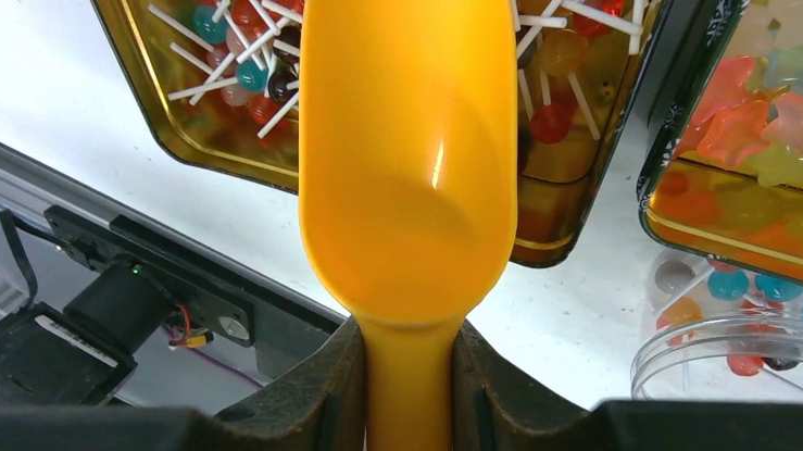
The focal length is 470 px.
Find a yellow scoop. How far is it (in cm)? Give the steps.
Location: (409, 64)
Edges: (311, 260), (506, 260)
Size in pixels = 506 - 311 = 195 px
Physical size ~ 5.1 cm
Distance from the camera = focal length * physical size / size in pixels = 470 * 5.1 / 195 = 12.3 cm
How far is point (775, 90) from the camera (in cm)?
13.2
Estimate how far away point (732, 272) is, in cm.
18.1
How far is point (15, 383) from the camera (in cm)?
30.6
